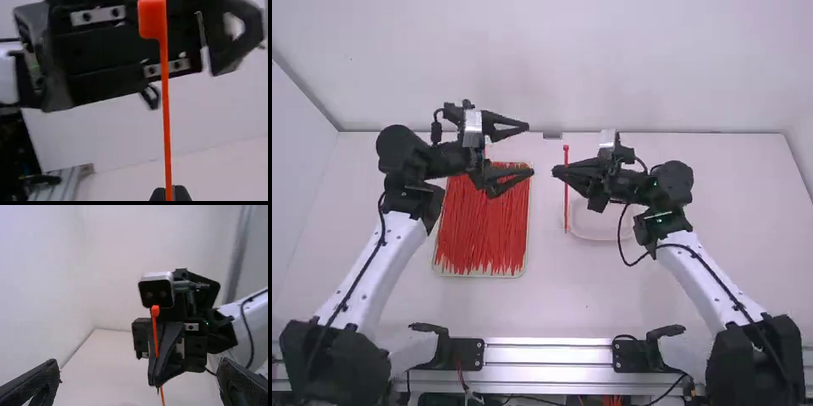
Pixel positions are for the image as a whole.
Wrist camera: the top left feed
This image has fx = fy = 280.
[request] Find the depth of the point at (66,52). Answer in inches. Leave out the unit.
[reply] 7.5
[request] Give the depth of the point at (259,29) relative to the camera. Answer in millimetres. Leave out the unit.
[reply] 129
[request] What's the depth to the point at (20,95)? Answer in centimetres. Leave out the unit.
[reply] 28.7
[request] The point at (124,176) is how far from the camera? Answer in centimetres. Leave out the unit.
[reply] 85.7
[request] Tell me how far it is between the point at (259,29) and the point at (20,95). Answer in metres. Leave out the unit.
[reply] 0.236
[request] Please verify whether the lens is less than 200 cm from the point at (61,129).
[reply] Yes.
